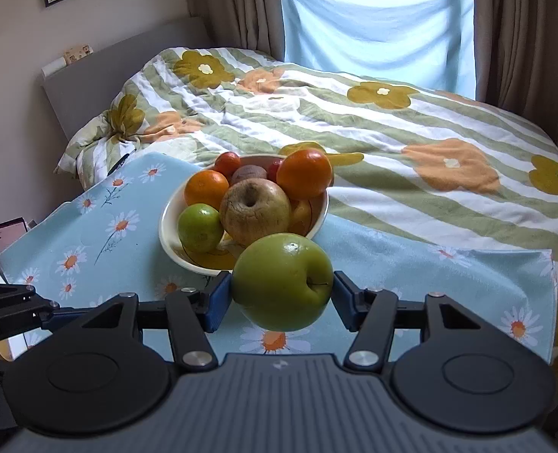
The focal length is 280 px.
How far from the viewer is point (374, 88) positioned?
97.8cm

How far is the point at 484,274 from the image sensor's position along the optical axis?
245 millimetres

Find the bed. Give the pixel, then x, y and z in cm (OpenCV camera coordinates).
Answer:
[409, 129], at (41.0, -30.2, 78.5)

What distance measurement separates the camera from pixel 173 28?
1.292 m

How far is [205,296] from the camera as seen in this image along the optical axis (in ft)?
0.341

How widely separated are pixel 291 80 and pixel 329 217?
3.289 ft

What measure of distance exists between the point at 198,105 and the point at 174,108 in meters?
0.110

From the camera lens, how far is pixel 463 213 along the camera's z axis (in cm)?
52.4

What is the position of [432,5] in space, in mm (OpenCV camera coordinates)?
(750, -1052, 892)

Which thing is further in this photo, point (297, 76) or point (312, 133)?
point (297, 76)

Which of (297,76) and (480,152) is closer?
(480,152)

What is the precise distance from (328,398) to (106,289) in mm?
341

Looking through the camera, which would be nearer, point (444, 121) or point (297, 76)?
point (444, 121)

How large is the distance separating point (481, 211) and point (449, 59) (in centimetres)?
104.3

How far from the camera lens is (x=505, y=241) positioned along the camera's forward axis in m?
0.440

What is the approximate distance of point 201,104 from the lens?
111.5cm

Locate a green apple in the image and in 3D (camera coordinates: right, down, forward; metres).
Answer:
[282, 280], at (0.001, 0.023, 0.117)

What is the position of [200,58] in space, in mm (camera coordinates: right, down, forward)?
(-409, -859, 1230)

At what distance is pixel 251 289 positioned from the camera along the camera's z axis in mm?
120
